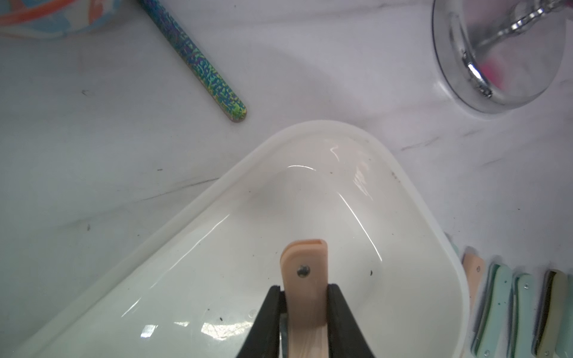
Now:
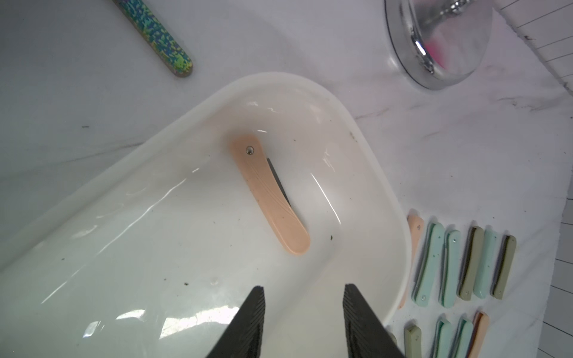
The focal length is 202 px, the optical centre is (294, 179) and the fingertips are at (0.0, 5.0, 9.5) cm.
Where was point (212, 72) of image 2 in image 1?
[263, 115]
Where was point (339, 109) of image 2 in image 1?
[380, 150]
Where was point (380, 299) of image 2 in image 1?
[434, 355]
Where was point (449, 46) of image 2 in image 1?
[511, 66]
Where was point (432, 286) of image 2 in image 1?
[498, 340]
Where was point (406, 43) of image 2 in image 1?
[457, 67]
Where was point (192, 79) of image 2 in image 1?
[246, 123]
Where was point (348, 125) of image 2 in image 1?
[389, 165]
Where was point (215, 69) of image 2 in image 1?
[265, 112]
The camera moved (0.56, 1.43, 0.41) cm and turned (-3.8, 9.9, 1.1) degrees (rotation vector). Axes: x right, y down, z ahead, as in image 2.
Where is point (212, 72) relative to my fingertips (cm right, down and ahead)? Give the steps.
Same point in image 1: (263, 115)
Lens distortion: small, but non-square pixels can throw off triangulation
Depth by eye ≈ 13.8 cm
Right of the camera ≈ -5.7 cm
Down from the camera ≈ -6.9 cm
Offset = (right, down, depth) − fingertips = (-5.7, -6.9, 13.8) − (0.0, 5.0, 9.5) = (-5.7, -11.9, 4.3) cm
Would closing now pinch that exact spot? no
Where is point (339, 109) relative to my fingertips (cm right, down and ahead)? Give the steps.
Same point in image 1: (380, 150)
Lens distortion: small, but non-square pixels can throw off triangulation
Depth by eye ≈ 11.4 cm
Right of the camera ≈ 2.5 cm
Down from the camera ≈ -3.7 cm
Offset = (right, down, depth) − fingertips = (2.5, -3.7, 11.4) − (0.0, 5.0, 9.5) = (2.5, -8.7, 1.9) cm
Would closing now pinch that exact spot? no
